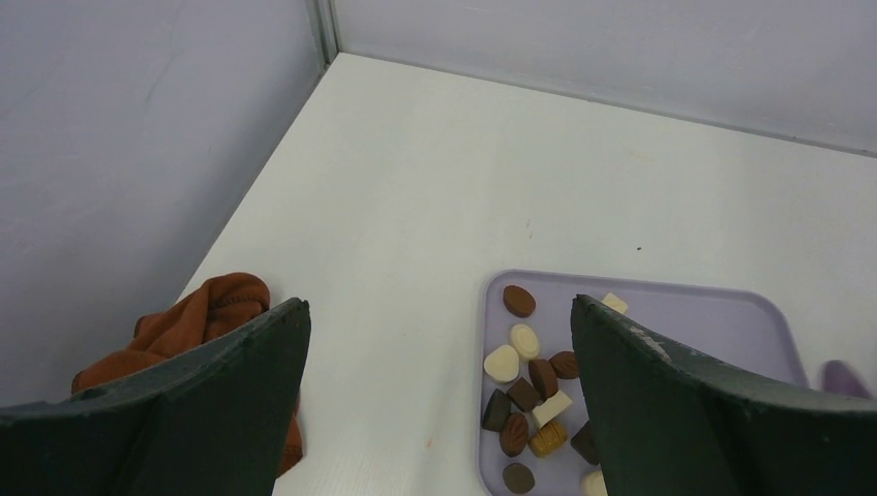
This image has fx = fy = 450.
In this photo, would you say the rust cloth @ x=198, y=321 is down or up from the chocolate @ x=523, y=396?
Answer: Up.
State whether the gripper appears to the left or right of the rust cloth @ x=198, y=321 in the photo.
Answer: Right.
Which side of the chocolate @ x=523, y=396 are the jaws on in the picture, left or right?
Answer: Left.
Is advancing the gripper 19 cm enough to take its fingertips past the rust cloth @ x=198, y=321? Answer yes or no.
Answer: Yes.
